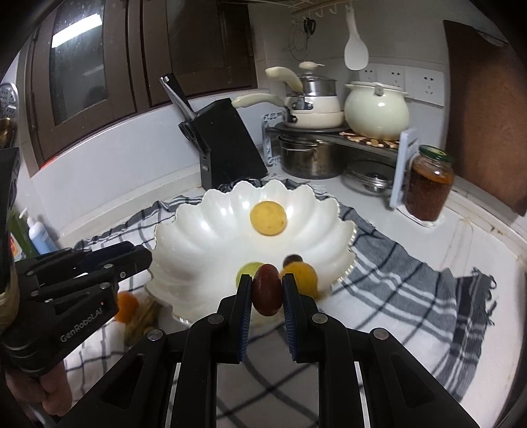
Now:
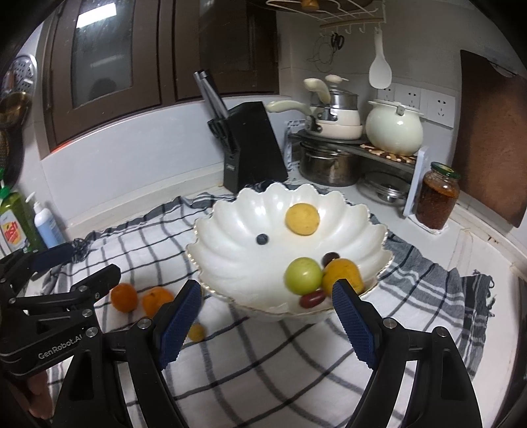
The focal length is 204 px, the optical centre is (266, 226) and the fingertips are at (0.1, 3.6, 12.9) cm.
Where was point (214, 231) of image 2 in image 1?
[175, 236]
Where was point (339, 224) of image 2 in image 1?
[309, 221]
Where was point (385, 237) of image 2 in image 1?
[353, 236]
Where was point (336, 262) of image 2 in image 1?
[292, 266]
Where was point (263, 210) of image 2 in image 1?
[230, 211]
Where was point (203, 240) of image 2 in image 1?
[162, 246]
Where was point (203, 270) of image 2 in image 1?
[155, 277]
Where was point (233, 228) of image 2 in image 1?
[196, 231]
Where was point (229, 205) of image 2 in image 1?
[193, 208]
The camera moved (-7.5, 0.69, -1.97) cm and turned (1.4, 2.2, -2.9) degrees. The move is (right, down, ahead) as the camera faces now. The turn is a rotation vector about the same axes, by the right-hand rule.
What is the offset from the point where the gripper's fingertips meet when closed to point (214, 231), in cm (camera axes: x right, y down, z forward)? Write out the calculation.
Match in image 1: (175, 236)
Lens distortion: too large to triangulate
Estimated depth ≈ 32.1 cm
Right of the camera ≈ -8.4 cm
Down from the camera ≈ 0.9 cm
From the fingertips = (right, down, depth) - fingertips = (-8.4, 0.9, 32.1) - (0.1, 3.6, 12.9) = (-8.5, -2.7, 19.2) cm
Between the fingers? no
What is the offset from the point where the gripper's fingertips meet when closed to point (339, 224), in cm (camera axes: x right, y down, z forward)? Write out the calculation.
Match in image 1: (309, 221)
Lens distortion: too large to triangulate
Estimated depth ≈ 35.0 cm
Right of the camera ≈ 13.2 cm
Down from the camera ≈ -0.4 cm
From the fingertips = (right, down, depth) - fingertips = (13.2, -0.4, 35.0) - (0.1, 3.6, 12.9) = (13.1, -4.0, 22.1) cm
Between the fingers? no
